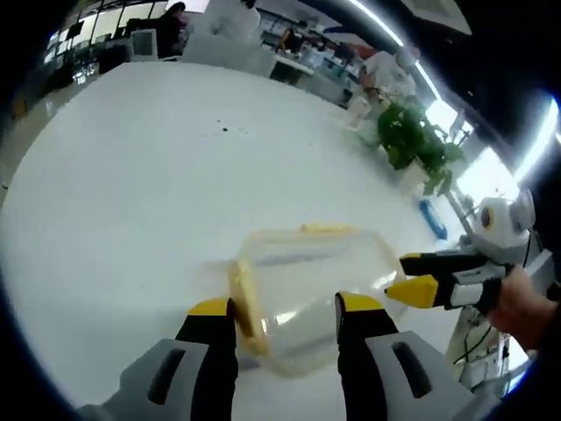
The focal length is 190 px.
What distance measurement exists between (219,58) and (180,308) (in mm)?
935

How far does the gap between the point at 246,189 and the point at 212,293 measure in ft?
0.477

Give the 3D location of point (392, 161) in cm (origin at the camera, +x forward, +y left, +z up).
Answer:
(52.5, -34.9, 16.1)

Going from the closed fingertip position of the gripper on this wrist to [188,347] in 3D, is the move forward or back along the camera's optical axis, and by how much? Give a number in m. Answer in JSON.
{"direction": "back", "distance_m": 0.074}

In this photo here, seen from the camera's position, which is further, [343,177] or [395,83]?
[395,83]

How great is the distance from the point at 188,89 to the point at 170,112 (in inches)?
6.15

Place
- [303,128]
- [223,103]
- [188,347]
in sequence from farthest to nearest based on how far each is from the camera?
[303,128], [223,103], [188,347]

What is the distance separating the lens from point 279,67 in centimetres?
268.3

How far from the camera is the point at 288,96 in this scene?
2.110ft

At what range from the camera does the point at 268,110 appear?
0.453 meters

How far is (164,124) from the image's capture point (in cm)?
25.4

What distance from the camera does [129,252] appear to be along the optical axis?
0.131m

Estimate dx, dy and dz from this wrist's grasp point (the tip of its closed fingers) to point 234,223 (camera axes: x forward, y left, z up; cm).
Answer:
(8.6, 5.7, 3.6)

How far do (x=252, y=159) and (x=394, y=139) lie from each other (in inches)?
19.19

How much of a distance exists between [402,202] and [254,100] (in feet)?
1.780

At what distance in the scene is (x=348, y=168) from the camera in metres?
0.436

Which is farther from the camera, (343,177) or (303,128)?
(303,128)

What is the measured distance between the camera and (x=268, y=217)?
0.237 m

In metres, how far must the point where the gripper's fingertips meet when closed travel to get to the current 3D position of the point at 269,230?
0.106

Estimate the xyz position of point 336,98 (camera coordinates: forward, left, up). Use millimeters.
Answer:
(2374, -757, 1692)

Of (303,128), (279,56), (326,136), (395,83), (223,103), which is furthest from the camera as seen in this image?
(279,56)

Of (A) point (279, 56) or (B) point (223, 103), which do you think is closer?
(B) point (223, 103)

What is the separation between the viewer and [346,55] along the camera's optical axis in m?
3.103

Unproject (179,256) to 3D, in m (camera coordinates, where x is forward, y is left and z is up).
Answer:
(0.158, 0.105, -0.045)

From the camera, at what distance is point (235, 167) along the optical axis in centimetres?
26.5

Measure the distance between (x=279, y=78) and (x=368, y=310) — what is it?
3.816 m

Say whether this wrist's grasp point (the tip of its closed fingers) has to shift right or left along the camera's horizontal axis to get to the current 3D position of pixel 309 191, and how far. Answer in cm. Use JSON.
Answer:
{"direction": "right", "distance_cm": 4.2}
